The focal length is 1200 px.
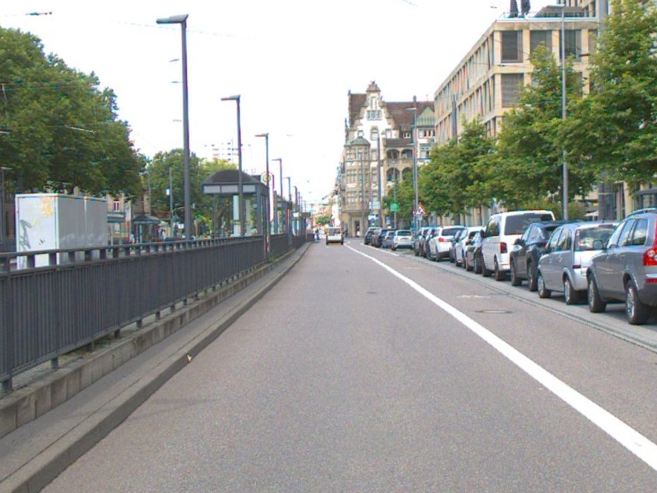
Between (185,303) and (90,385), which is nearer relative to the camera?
(90,385)

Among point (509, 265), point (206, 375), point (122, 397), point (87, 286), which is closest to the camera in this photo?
point (122, 397)

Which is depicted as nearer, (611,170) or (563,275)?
(563,275)

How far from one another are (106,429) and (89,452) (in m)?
1.01

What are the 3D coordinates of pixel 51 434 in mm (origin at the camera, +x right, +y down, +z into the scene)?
(-1751, 1139, 7752)

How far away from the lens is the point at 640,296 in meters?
18.7

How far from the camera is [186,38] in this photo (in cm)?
2073

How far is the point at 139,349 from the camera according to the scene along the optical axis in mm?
13250

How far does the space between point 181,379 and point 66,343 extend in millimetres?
1700

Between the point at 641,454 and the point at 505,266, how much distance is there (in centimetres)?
2694

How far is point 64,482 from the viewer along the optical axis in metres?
6.84

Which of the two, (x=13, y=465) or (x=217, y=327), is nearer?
(x=13, y=465)

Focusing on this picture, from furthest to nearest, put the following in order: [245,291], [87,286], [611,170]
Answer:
1. [611,170]
2. [245,291]
3. [87,286]

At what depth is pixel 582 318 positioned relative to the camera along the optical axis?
831 inches

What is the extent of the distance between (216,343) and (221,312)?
459cm

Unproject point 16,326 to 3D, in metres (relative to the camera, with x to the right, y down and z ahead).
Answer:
(-2.26, 0.55, 8.86)

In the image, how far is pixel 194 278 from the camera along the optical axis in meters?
19.5

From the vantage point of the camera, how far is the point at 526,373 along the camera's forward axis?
40.6 ft

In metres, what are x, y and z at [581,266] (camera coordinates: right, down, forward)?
(5.08, 0.37, 23.83)

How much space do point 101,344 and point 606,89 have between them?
2748cm

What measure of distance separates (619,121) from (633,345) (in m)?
21.5

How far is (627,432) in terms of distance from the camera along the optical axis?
338 inches

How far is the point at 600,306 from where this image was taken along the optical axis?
21.6m
